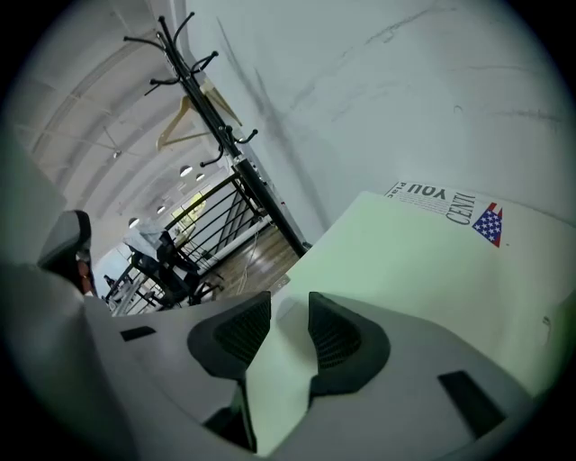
Question: From this vantage point, how far off is the surface at (234, 215)?
Answer: 2.51 m

Question: How far into the scene is the surface at (280, 159), counting from the camera?
Answer: 0.65 m

Question: Which is nearer to the camera, would you say: the surface at (224, 266) or the surface at (224, 284)?
Answer: The surface at (224, 284)

Question: Can you see whether the surface at (214, 241) or the surface at (191, 142) is farther from the camera?
Answer: The surface at (191, 142)

Question: Give me the range from the camera to the surface at (311, 123).
Answer: 0.34 m

Question: Could you tell me how far apart the surface at (224, 284) and the surface at (214, 241) really are?
Answer: 1.01 m

